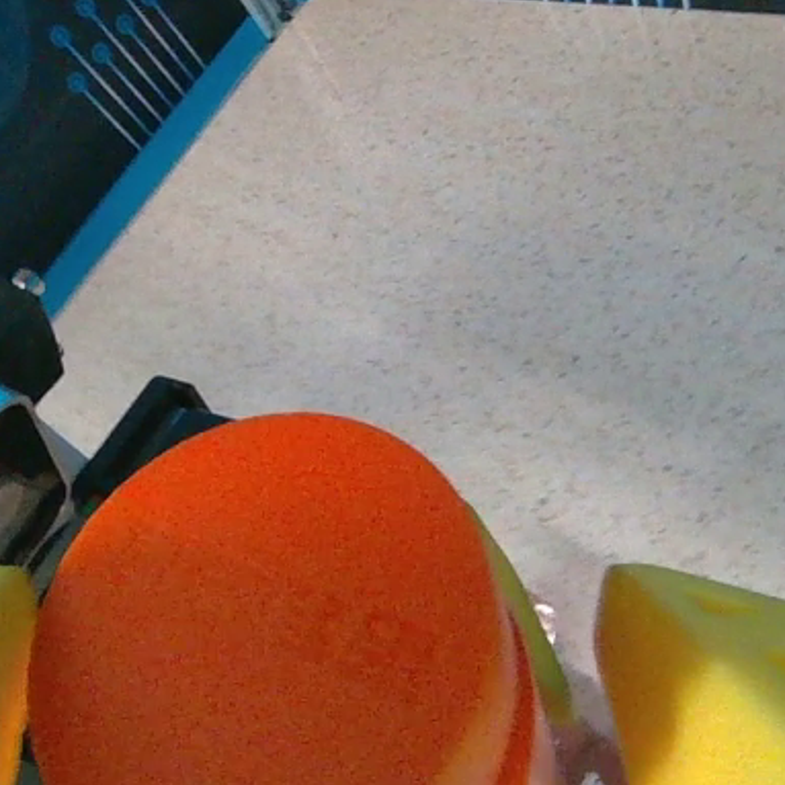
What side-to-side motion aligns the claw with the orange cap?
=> left 4mm
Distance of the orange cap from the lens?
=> ~77mm
